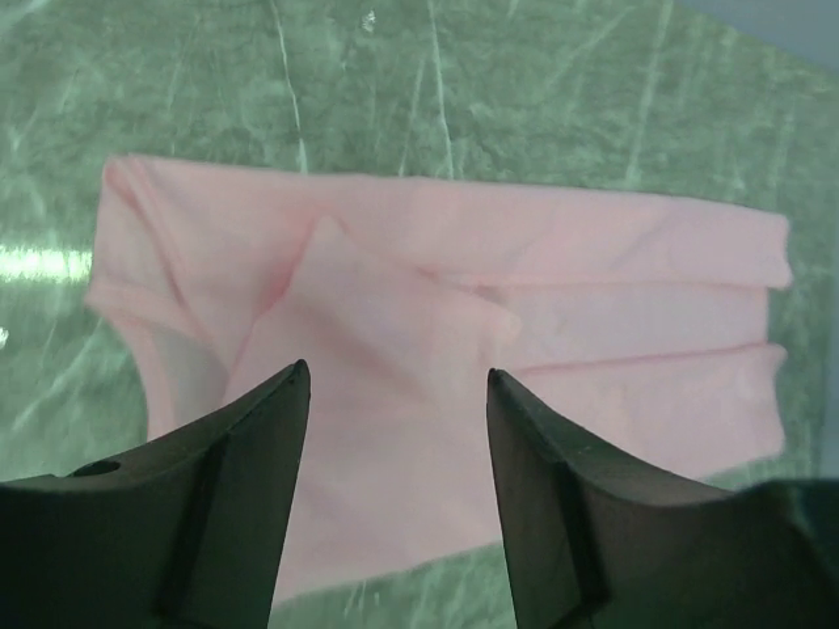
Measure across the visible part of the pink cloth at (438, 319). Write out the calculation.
Physical size ≈ 25.3 cm
Edge pixels: (420, 562), (449, 182)
Size in pixels = √((449 − 420)² + (562 − 182)²) = 381 px
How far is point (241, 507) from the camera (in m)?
0.095
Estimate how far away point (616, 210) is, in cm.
41.1
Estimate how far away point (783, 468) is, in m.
0.569
